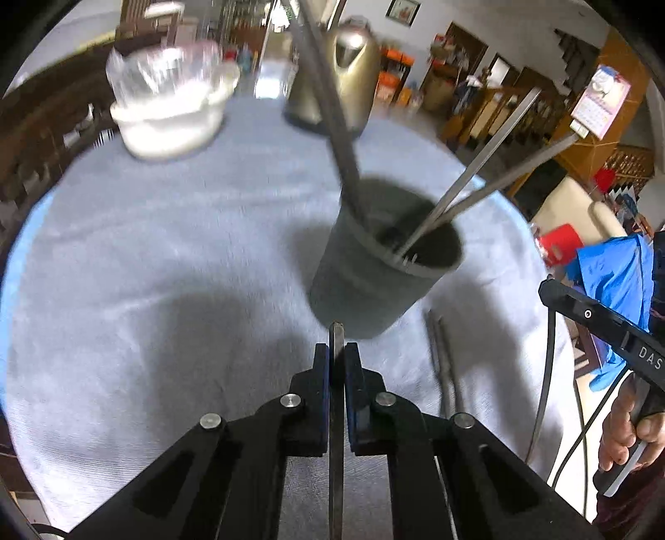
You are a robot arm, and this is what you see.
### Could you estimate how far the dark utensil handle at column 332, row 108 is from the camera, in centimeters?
8.5 cm.

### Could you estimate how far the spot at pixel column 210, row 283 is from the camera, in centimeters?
18.6 cm.

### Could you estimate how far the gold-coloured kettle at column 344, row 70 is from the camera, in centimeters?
29.1 cm.

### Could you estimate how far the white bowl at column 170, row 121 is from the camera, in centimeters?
20.9 cm.

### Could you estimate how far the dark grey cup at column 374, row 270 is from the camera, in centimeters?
12.4 cm.

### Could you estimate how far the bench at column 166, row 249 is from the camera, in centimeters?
19.0 cm.

